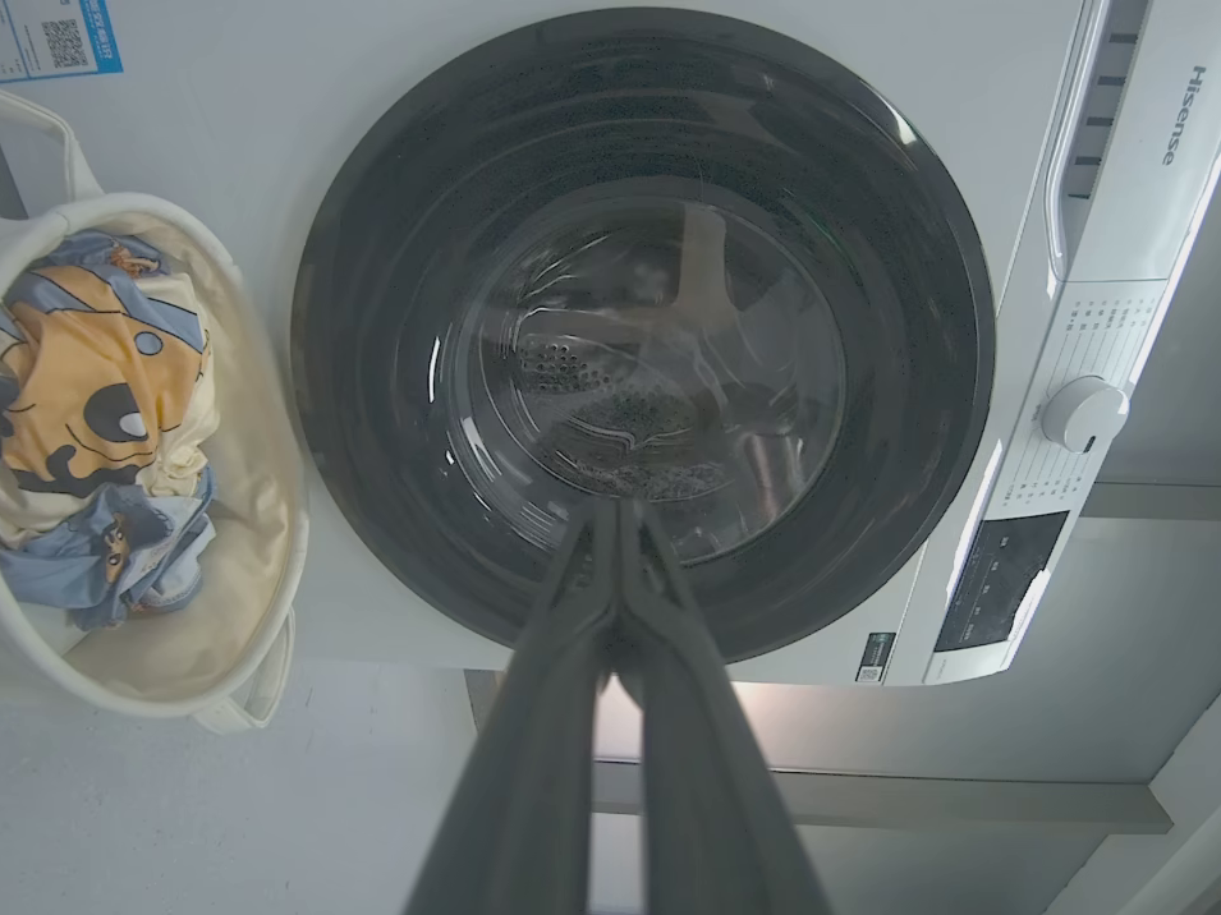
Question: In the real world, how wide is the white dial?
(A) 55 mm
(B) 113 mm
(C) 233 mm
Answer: (A) 55 mm

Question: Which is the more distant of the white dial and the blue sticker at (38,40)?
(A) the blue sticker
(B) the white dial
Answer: (B) the white dial

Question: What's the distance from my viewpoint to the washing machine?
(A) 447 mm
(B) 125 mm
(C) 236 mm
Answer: (A) 447 mm

